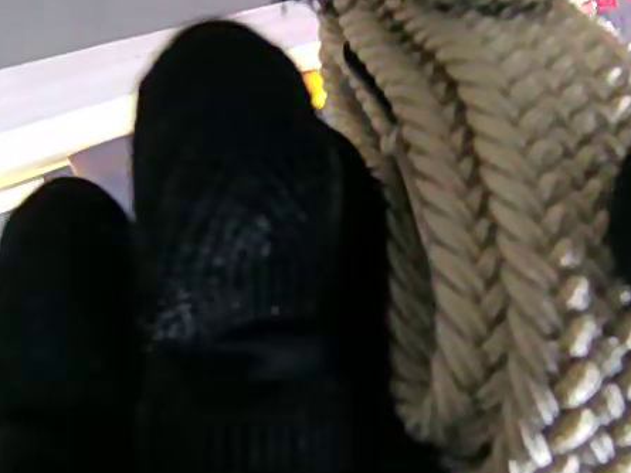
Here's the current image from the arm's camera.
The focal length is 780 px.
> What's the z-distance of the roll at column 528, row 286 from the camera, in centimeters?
about 8.2 cm
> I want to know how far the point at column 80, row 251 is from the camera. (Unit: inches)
about 3.8 in
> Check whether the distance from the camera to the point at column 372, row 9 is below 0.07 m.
no
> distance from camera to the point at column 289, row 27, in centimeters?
about 52.6 cm
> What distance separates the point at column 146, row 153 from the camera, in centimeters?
about 7.7 cm
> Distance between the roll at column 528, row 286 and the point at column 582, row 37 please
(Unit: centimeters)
about 3.4 cm
